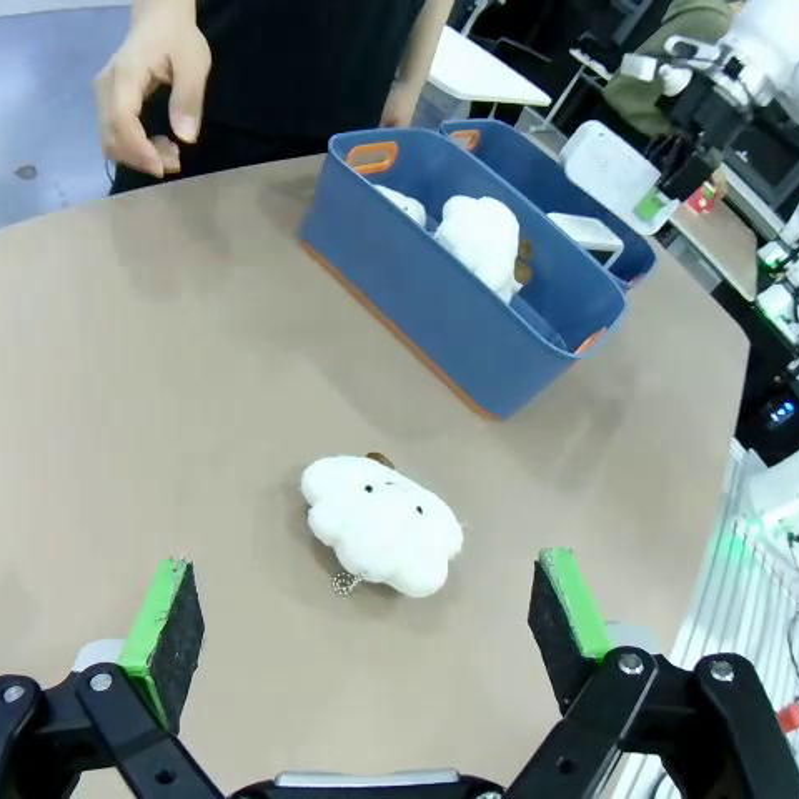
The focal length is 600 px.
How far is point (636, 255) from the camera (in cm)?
68.4
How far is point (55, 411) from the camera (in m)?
0.328
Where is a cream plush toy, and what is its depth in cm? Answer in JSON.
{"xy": [382, 523], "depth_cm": 32.6}
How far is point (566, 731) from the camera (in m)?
0.079
